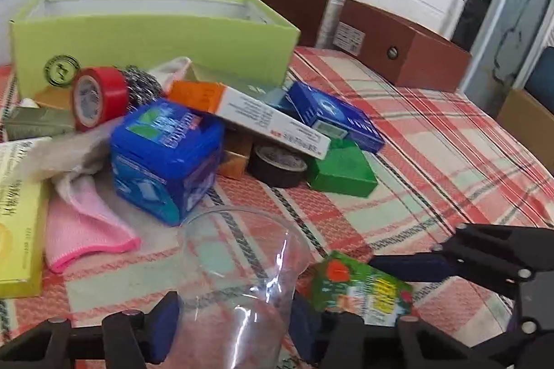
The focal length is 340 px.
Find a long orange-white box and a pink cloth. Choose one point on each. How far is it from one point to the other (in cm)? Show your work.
Long orange-white box: at (252, 113), depth ≈ 20.9 cm
Pink cloth: at (84, 226), depth ≈ 19.2 cm
Offset across the image ≈ 12.6 cm
Depth offset = 20.9 − 19.2 = 1.7 cm
Total distance = √(offset across the image² + depth offset²) = √(12.6² + 1.7²) = 12.7 cm
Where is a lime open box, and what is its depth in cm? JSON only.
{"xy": [152, 40], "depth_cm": 27.0}
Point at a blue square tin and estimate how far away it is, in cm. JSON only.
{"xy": [165, 158], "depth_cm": 18.0}
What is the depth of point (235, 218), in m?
0.18
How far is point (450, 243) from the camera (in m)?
0.18
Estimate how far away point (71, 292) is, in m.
0.17
